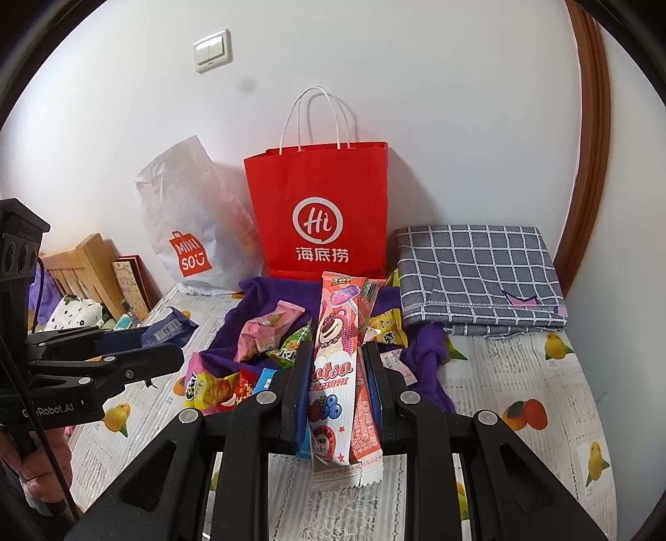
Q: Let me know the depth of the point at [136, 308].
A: 0.742m
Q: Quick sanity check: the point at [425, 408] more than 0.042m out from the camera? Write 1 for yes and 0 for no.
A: 1
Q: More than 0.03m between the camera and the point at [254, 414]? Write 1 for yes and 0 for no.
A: 1
